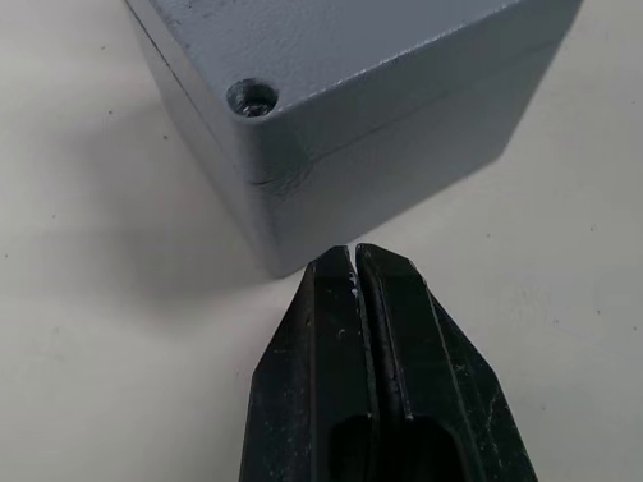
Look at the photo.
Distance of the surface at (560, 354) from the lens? 4.3 in
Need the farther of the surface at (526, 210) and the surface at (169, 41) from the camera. The surface at (526, 210)
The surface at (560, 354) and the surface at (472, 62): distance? 2.5 in
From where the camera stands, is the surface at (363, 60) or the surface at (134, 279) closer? The surface at (363, 60)
